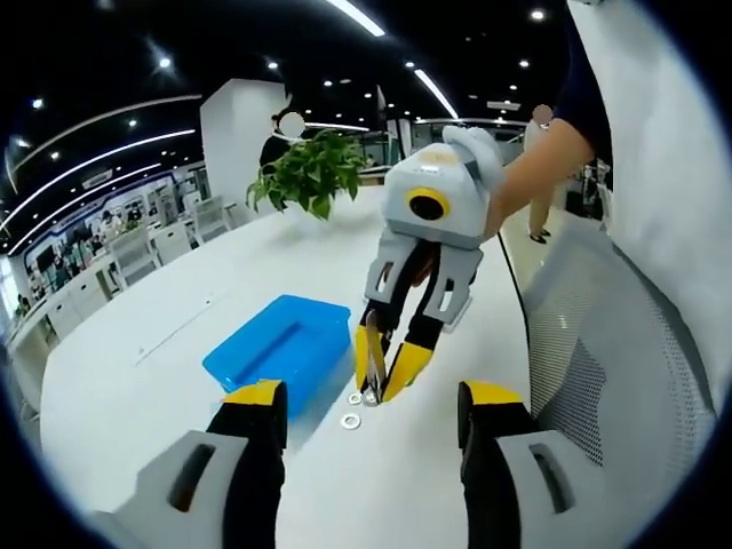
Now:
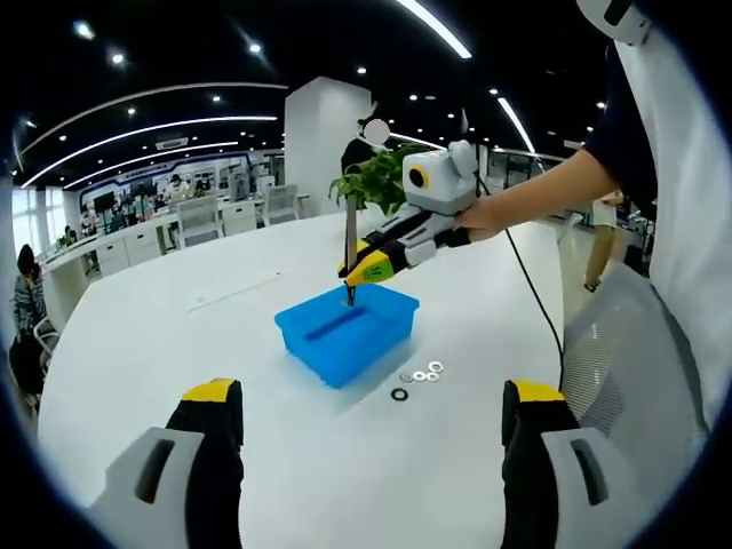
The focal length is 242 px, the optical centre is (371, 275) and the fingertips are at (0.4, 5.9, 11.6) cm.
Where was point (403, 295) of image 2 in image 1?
[331, 305]
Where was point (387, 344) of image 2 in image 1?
[329, 363]
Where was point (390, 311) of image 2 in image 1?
[323, 323]
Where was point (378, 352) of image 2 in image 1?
[321, 374]
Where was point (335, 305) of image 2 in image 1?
[263, 331]
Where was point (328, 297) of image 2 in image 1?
[255, 324]
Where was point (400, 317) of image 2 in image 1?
[335, 328]
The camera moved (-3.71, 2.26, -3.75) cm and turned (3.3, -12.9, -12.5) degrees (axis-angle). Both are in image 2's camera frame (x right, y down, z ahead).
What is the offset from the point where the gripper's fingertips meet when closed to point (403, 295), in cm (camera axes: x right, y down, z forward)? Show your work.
In image 1: (331, 305)
Lens distortion: small
With the camera's turn undone = (331, 305) rotated by (-3.3, 12.9, 12.5) degrees = (378, 315)
Parallax in x = 378 - 403 = -25 px
Pixels from centre = 378 - 371 = 7 px
Depth = (focal length × move right - pixels from centre × move ahead) / parallax = (242 × (-3.71) - 7 × (-3.75)) / (-25) = (-897.82 - (-26.25)) / (-25) = -871.57 / (-25) = 34.9 cm
Right of the camera = (x - centre x) × depth / focal length = (403 - 371) × 34.9 / 242 = 4.6 cm
Down from the camera = (y - centre y) × depth / focal length = (295 - 275) × 34.9 / 242 = 2.9 cm
Offset = (right, down, depth) - fingertips = (4.6, 2.9, 34.9) - (0.4, 5.9, 11.6) = (4.2, -3.0, 23.3) cm
Would closing now pinch that exact spot? no
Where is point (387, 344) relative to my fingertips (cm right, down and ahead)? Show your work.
In image 1: (329, 363)
Lens distortion: too large to triangulate
Estimated depth ≈ 30.3 cm
Right of the camera ≈ 2.1 cm
Down from the camera ≈ 9.0 cm
Offset = (right, down, depth) - fingertips = (2.1, 9.0, 30.3) - (0.4, 5.9, 11.6) = (1.7, 3.1, 18.7) cm
Would closing now pinch that exact spot? no
